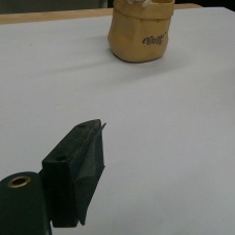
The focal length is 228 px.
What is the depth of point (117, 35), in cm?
29.7
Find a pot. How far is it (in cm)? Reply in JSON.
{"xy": [140, 31], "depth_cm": 28.5}
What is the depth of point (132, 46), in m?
0.295
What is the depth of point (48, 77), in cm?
26.0
